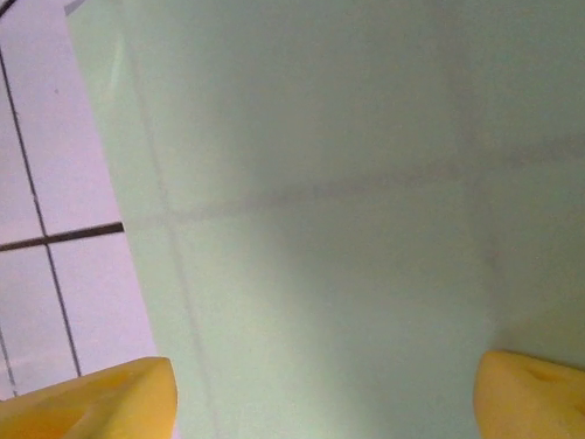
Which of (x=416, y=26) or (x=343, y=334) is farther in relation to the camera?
(x=343, y=334)

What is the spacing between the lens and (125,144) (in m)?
0.16

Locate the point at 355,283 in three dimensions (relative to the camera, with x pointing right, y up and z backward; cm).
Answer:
(1.5, -1.5, -10.7)

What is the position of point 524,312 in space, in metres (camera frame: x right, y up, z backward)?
(0.043, -0.017, -0.084)

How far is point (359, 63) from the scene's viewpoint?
3.76 inches

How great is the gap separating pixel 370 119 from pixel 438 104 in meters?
0.01

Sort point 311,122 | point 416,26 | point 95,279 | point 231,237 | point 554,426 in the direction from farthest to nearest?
point 95,279 > point 231,237 > point 311,122 > point 416,26 > point 554,426

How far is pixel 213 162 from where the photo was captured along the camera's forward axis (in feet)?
0.43

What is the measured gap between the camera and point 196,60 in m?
0.13

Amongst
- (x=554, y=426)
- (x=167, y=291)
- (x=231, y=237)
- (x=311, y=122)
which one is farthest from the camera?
(x=167, y=291)

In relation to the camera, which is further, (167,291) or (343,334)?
(167,291)

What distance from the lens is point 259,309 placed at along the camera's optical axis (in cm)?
13.1

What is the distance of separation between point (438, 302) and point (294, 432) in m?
0.06

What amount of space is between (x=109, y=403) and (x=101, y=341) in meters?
0.14

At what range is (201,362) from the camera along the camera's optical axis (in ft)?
0.51

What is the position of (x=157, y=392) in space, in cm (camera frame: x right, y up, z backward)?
(-2.5, -3.2, -8.7)

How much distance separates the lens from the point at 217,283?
141mm

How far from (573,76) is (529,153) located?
1.4 cm

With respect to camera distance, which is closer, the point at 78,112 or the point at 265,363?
the point at 265,363

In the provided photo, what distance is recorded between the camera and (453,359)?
0.312ft

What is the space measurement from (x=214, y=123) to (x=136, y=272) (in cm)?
7.2

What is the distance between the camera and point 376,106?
95mm

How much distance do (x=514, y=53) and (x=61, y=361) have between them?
0.787 ft
